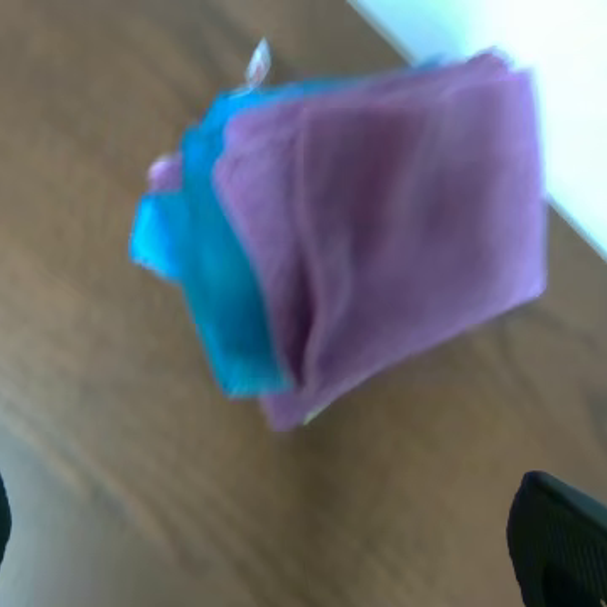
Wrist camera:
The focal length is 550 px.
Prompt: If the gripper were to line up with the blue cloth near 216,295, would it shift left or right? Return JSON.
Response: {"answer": "left"}

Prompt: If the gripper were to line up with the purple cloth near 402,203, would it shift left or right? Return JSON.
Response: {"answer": "right"}

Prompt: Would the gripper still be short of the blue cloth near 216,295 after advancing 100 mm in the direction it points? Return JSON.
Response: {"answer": true}

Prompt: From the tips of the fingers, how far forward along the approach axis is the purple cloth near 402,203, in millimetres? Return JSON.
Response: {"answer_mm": 153}

